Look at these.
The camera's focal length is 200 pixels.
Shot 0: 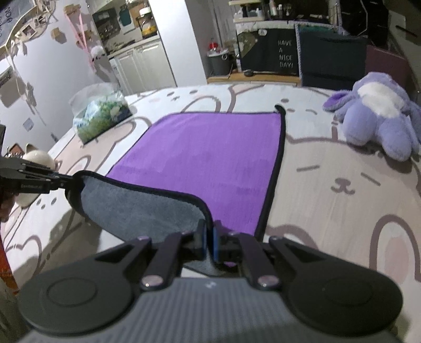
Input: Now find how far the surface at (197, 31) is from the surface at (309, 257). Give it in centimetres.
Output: Around 227.3 centimeters, point to point.
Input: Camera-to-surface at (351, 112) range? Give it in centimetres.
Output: Approximately 24.4 centimeters.
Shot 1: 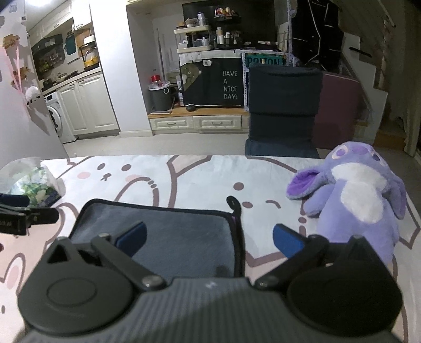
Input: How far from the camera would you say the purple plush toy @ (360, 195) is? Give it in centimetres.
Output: 21.9 centimeters, roughly.
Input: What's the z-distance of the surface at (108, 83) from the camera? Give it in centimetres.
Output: 174.0 centimeters or so.
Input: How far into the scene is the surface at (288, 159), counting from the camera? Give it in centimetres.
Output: About 40.2 centimeters.
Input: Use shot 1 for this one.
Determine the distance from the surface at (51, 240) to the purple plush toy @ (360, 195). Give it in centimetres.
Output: Looks like 54.7 centimeters.
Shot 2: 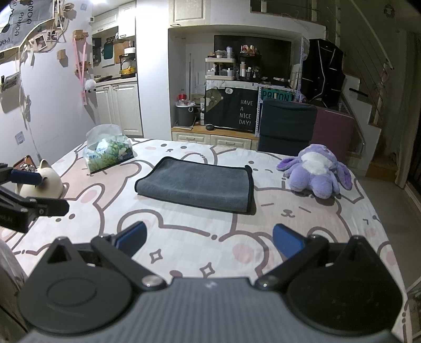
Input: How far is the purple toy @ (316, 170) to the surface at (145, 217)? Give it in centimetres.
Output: Close to 46.4 centimeters.
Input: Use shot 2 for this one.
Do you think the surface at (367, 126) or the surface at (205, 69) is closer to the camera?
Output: The surface at (367, 126) is in front.
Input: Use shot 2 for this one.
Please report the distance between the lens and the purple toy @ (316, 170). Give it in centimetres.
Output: Its depth is about 49.3 centimeters.
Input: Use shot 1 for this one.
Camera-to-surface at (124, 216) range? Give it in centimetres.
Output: Approximately 31.2 centimeters.
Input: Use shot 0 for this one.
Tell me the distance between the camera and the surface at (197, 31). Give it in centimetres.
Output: About 165.7 centimeters.
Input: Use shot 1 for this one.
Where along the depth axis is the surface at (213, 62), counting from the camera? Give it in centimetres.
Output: 159.7 centimeters or so.
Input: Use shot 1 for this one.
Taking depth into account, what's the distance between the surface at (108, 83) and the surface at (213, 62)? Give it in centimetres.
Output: Looks like 114.9 centimeters.
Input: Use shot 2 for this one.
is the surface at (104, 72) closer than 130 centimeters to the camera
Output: No.
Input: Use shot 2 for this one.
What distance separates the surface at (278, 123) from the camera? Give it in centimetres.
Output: About 120.7 centimeters from the camera.
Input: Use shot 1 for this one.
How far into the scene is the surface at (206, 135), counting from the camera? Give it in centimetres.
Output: Around 200.5 centimeters.
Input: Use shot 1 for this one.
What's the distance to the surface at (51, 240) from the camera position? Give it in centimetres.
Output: It's 28.4 centimeters away.
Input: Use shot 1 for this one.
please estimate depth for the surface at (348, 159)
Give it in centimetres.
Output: I'd say 26.2 centimeters.
